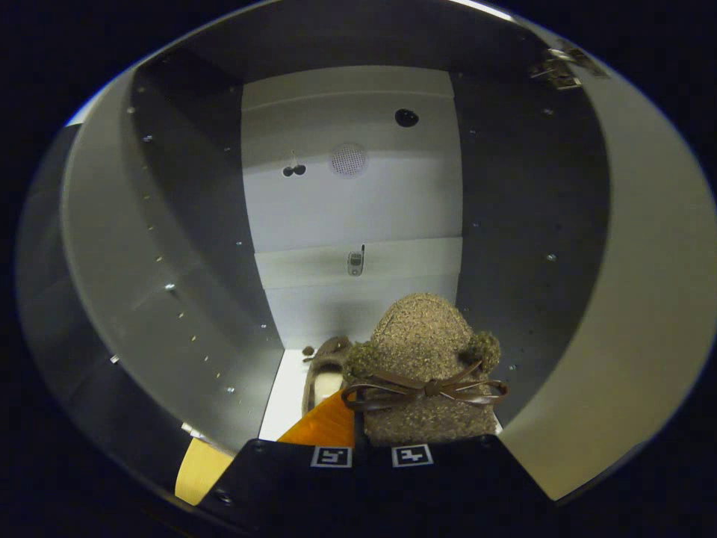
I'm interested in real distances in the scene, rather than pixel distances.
> If I drew a straight line from point (269, 178) to point (442, 193), how long would it be? Tell me briefly.
Close to 10.8 inches.
> If I drew a straight line from the shoe cabinet near (352, 209) to point (569, 204), how long would it be? Tell me briefly.
Close to 11.7 inches.
> If I drew a straight line from point (529, 175) to point (447, 120), how long would it be? Tell me briefly.
Close to 8.5 inches.
> If I drew a straight line from point (261, 168) to point (328, 373), how long would it be? Tell me briefly.
Close to 14.8 inches.
> whats closer to the camera the shoe cabinet near (352, 209) or point (569, 204)
Tell me briefly.
Should be point (569, 204).
